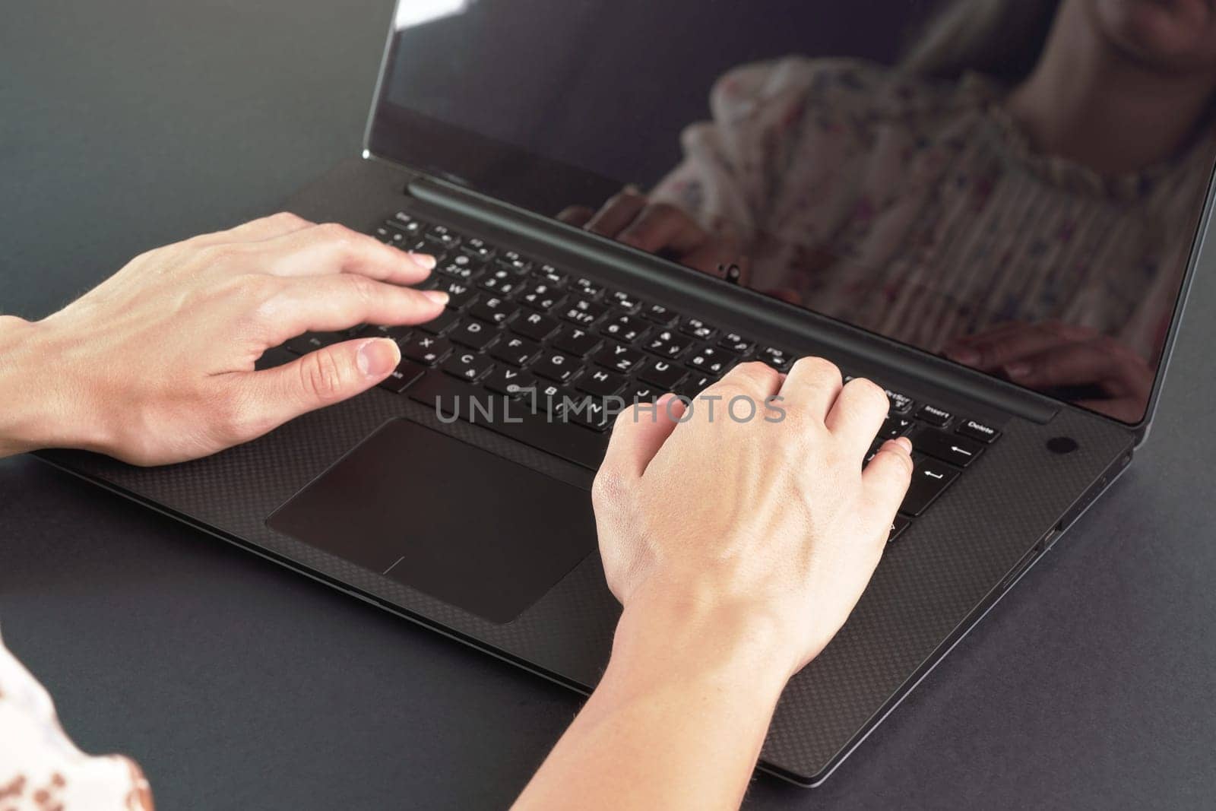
- the trackpad at (444,519) to the laptop hinge at (741,303) dist (inches): 6.8
- the laptop keyboard at (596,358) to the black keyboard key at (517,422) dist (inches): 1.8
- the spot at pixel (26,236) to the spot at pixel (1018,407) dist (inches): 17.4
- the spot at pixel (709,123) to the spot at pixel (734,155) dist (inches): 0.7
- the black keyboard key at (517,422) camera distance (inches): 30.5
- nearer to lens (the spot at pixel (26,236) / the trackpad): trackpad
